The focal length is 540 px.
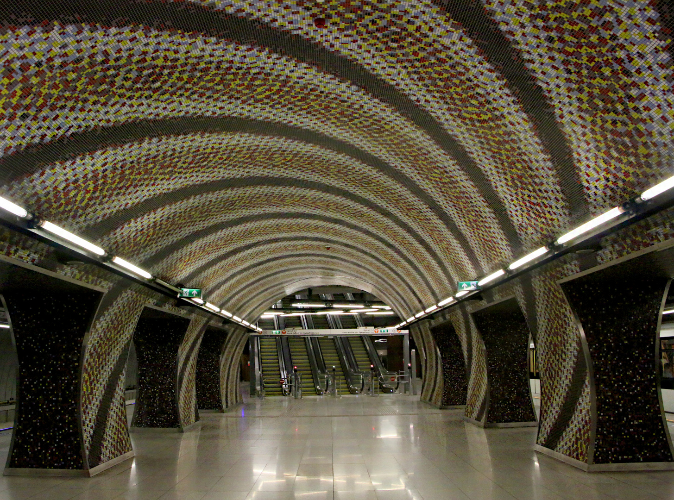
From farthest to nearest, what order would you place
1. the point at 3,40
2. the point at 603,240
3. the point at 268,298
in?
the point at 268,298 > the point at 603,240 > the point at 3,40

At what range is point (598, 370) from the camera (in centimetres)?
757

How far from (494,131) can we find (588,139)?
1.03m

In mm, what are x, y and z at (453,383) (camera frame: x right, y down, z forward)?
(3774, 4321, 17469)

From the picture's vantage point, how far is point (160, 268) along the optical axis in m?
9.91

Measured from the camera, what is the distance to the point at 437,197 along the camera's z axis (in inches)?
332

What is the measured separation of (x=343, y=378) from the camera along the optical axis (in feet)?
92.7

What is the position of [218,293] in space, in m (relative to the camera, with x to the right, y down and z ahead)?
(-3.18, 1.18, 14.54)

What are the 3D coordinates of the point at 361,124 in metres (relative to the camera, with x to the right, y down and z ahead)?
(0.30, -1.53, 6.57)

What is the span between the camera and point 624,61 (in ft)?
13.6

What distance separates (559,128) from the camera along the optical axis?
524 cm

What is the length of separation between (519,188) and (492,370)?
676cm

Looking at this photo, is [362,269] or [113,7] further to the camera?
[362,269]

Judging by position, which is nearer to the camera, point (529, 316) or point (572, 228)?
point (572, 228)

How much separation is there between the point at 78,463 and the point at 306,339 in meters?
22.5

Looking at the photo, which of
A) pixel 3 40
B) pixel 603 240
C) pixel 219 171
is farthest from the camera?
pixel 219 171

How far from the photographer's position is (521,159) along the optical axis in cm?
607

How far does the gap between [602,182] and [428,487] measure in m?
4.10

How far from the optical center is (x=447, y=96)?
5.53m

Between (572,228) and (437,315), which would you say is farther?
(437,315)

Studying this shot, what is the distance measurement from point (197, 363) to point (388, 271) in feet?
23.4

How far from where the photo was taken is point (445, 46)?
477 centimetres

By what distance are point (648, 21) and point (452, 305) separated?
999 cm
